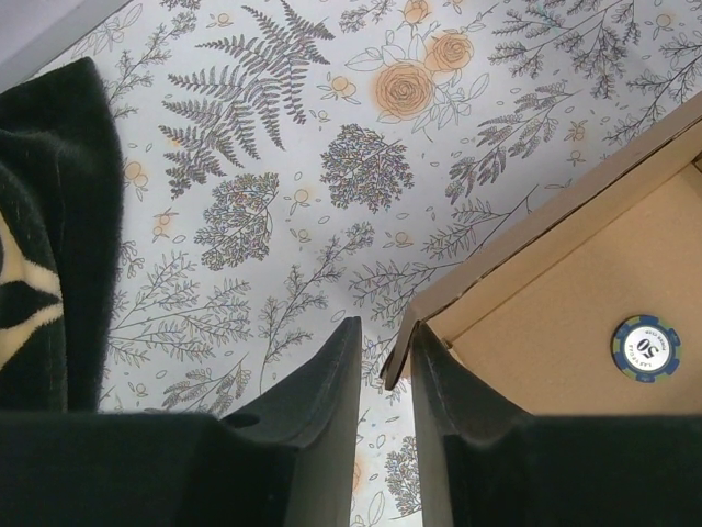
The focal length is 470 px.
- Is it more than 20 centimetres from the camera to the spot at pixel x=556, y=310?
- yes
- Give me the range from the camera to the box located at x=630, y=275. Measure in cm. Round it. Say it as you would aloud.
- twenty-seven centimetres
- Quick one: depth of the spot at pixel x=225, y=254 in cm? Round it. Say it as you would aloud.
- thirty-two centimetres
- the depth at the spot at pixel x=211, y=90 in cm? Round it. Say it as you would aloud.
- thirty-four centimetres
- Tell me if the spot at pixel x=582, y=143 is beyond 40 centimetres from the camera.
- no
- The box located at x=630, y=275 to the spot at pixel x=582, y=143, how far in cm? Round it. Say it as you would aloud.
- nine centimetres
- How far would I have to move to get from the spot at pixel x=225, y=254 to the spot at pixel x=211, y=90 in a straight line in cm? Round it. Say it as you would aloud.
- twelve centimetres
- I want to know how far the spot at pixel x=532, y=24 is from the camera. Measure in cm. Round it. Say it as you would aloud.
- thirty-one centimetres
